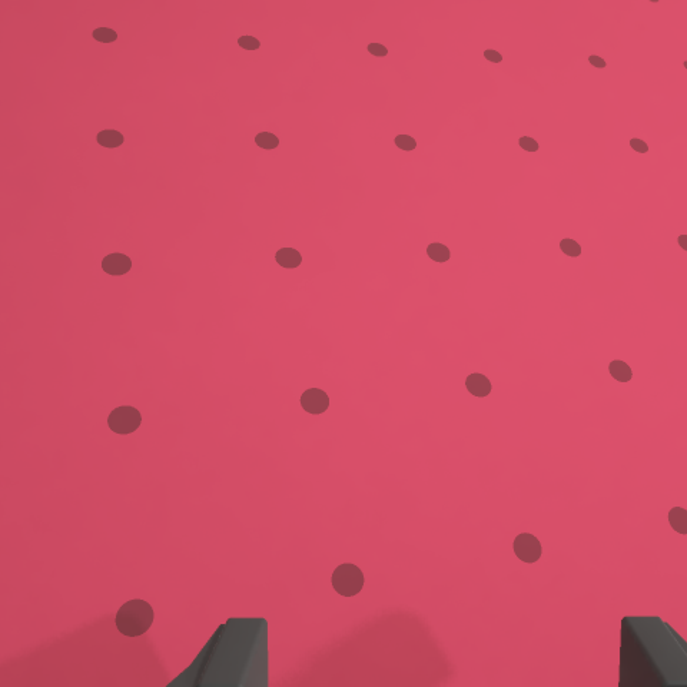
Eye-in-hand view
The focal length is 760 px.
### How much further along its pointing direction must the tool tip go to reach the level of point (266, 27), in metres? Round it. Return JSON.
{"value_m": 0.16}

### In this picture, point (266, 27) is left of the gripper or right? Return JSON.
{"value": "left"}

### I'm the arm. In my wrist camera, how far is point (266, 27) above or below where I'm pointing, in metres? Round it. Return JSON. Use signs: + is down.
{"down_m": -0.17}

